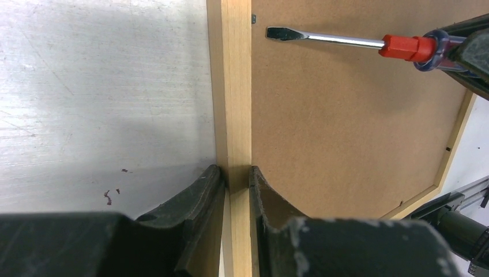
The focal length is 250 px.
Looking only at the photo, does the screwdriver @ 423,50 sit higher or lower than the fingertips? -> higher
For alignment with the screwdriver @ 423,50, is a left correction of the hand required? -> no
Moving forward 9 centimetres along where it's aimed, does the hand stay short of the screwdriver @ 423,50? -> no
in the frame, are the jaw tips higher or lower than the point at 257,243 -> higher
